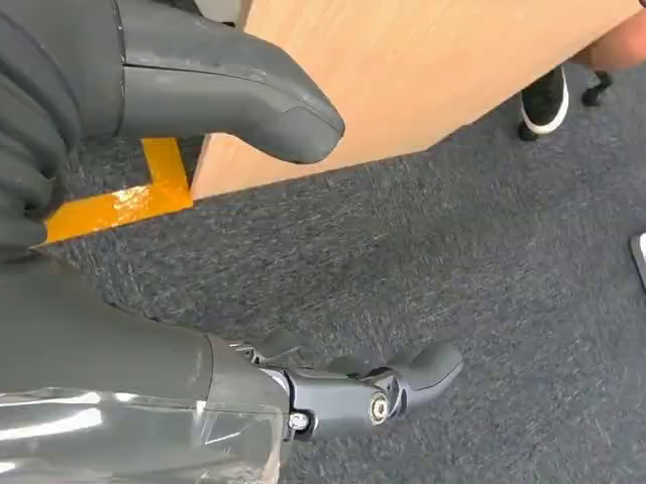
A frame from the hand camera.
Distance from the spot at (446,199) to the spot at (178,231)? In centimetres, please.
61.9
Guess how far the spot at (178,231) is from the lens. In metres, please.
0.843
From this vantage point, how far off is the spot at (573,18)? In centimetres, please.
55.9
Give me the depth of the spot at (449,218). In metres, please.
1.047
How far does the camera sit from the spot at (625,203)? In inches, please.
50.4
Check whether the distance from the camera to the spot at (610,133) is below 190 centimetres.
yes
